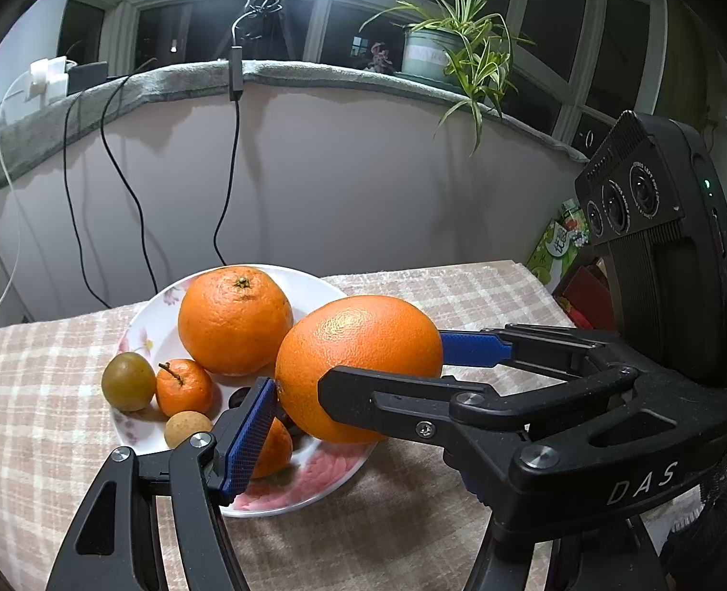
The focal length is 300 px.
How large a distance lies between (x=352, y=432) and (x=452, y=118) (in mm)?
447

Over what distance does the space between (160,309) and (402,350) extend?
17.0 cm

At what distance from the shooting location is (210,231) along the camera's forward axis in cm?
36.6

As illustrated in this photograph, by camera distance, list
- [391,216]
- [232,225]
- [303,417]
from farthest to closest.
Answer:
[391,216] → [232,225] → [303,417]

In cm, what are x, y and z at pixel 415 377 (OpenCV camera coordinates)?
(1.5, 2.3, 8.1)

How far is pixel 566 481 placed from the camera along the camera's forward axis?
0.114 feet

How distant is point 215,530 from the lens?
4.0cm

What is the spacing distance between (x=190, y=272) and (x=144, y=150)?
203 millimetres

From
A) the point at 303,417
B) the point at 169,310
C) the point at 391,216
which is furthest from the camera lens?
the point at 391,216

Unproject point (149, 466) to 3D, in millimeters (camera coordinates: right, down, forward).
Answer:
(-63, 50, 58)

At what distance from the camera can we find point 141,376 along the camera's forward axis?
117 millimetres

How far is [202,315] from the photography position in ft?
0.47

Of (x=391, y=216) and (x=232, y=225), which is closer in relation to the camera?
(x=232, y=225)

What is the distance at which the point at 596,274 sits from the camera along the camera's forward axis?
1.862 ft

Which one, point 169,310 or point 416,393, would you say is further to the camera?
point 169,310

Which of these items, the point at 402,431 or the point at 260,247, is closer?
the point at 402,431

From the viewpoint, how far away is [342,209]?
43.0cm

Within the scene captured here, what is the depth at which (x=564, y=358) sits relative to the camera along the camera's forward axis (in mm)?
105

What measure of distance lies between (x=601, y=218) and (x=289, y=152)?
347 mm

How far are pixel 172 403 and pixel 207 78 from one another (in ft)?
1.06

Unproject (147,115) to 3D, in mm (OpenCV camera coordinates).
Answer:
(-246, -211, 222)

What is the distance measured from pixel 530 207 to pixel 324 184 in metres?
0.49

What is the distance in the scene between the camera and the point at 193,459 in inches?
2.42
